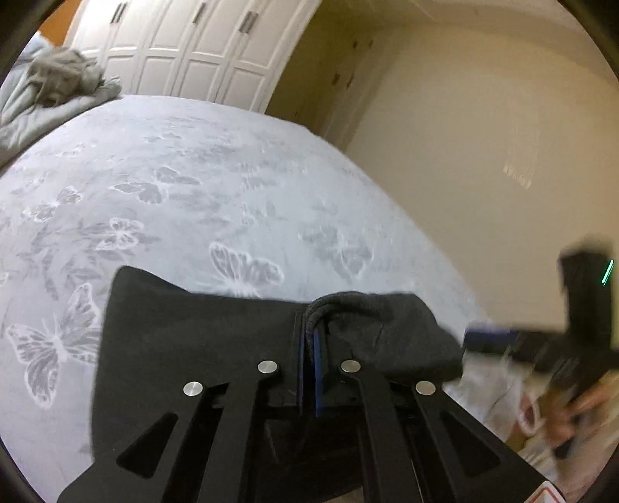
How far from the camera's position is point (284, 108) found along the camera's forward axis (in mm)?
3675

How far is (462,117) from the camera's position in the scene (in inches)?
58.60

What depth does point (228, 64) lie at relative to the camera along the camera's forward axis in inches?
56.63

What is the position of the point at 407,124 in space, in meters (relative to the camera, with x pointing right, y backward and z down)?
(0.998, -2.045, -1.397)

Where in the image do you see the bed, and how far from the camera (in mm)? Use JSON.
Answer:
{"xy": [193, 174], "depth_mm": 411}

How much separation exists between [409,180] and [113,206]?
228.3cm

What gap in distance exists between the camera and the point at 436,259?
1.909ft

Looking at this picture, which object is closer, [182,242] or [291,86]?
[182,242]

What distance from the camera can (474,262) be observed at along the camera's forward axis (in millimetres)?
1484

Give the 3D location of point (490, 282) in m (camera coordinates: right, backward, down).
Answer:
(1.285, -1.360, 0.158)

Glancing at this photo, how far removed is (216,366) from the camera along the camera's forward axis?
0.152m

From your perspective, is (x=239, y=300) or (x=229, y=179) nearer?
(x=239, y=300)

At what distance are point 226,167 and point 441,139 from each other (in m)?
2.029

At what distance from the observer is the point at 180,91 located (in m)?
1.449

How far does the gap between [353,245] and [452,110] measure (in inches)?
83.29

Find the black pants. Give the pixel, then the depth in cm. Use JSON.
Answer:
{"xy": [185, 332], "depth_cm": 16.7}

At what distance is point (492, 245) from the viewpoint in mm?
1353

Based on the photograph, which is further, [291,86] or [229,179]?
[291,86]

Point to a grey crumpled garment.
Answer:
(62, 77)

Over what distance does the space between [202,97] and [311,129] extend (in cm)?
250.1
